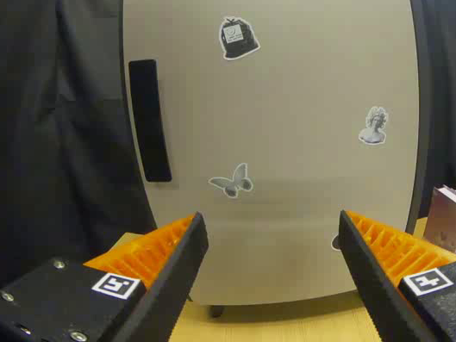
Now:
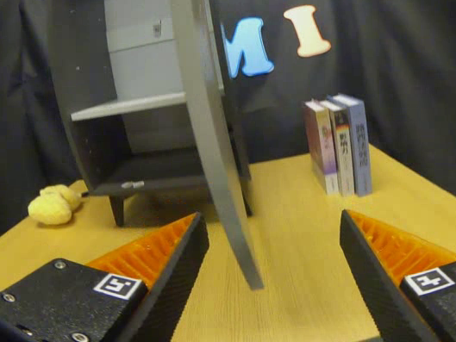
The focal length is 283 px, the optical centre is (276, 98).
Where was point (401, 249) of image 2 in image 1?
on the gripper
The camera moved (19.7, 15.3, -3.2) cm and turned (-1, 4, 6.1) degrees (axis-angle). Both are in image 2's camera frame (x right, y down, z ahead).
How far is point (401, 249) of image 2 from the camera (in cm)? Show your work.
Same point in image 1: it moves with the camera, so can't triangulate
Estimated depth ≈ 9.6 cm
